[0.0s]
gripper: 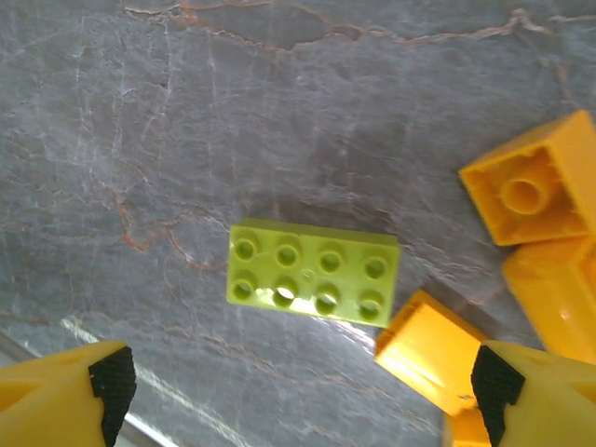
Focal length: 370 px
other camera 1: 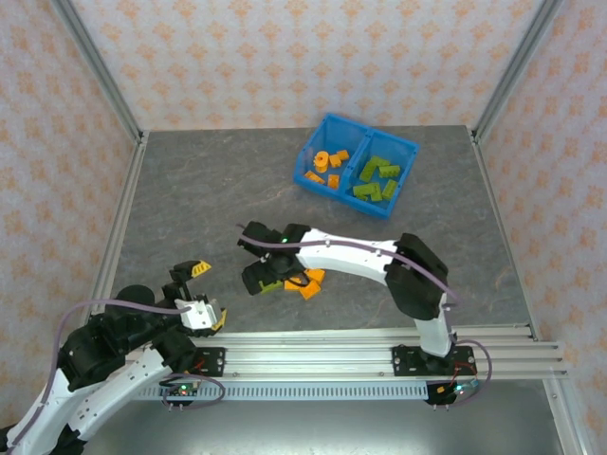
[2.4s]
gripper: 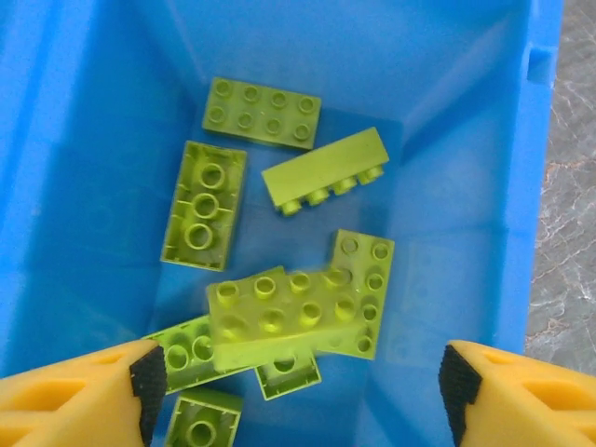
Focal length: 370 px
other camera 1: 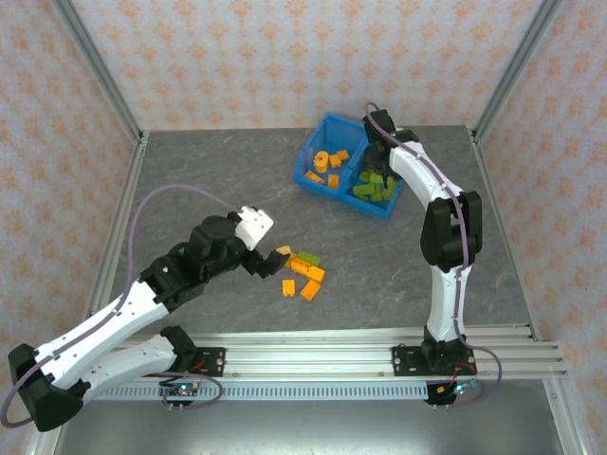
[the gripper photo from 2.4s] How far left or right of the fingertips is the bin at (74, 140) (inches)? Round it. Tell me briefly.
Measured left/right from the fingertips, the bin at (74, 140) sits 3 inches left.

